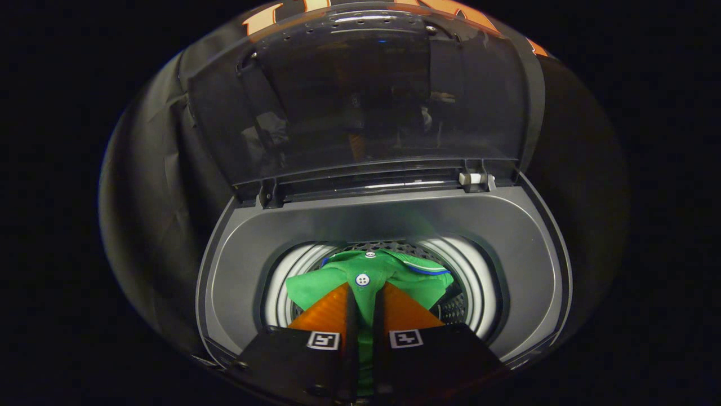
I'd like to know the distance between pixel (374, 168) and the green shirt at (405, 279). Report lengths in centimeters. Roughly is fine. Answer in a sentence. The green shirt at (405, 279) lies at a distance from pixel (374, 168) of about 12 cm.
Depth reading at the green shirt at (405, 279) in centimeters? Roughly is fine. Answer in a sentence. The green shirt at (405, 279) has a depth from the camera of 14 cm.
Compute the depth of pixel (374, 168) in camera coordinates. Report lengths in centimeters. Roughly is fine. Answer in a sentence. From the look of it, pixel (374, 168) is 18 cm from the camera.
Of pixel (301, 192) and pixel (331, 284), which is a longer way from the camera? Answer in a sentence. Depth comparison of pixel (301, 192) and pixel (331, 284): the farther is pixel (301, 192).
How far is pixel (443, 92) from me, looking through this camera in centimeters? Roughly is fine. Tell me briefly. The distance from the camera to pixel (443, 92) is 12 cm.
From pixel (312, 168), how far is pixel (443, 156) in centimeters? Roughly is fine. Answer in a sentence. A string stretched from pixel (312, 168) to pixel (443, 156) would measure 13 cm.
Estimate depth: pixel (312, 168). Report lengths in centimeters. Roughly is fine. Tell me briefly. In camera coordinates, pixel (312, 168) has a depth of 18 cm.
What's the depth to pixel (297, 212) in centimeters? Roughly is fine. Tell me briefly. Measured from the camera, pixel (297, 212) is 19 cm away.
